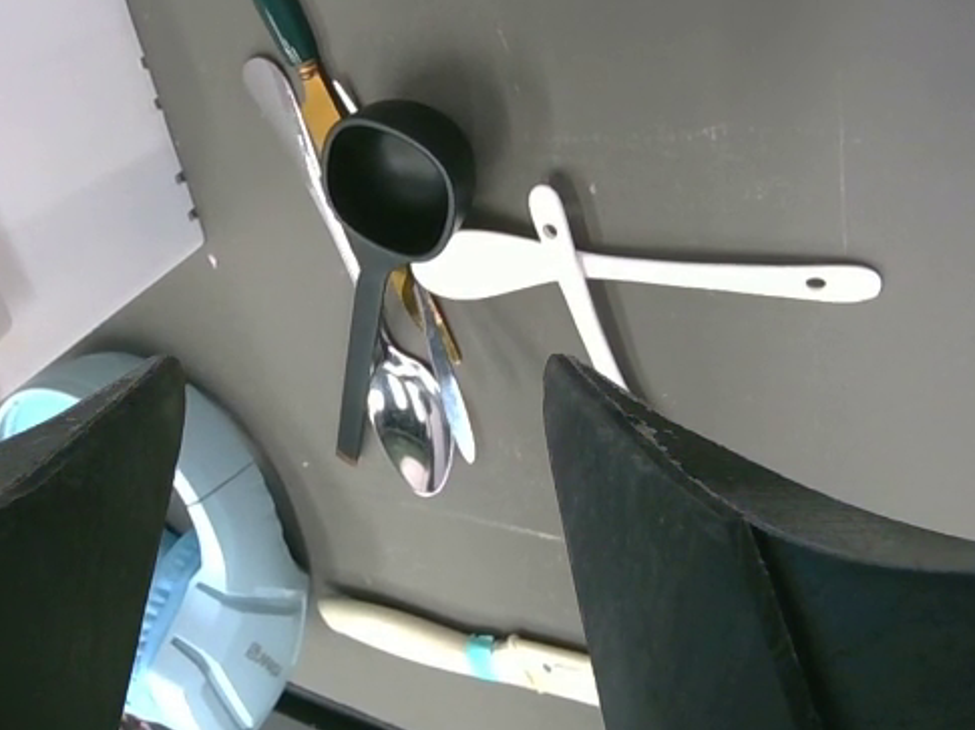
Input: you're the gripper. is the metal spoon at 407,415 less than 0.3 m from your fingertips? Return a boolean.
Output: true
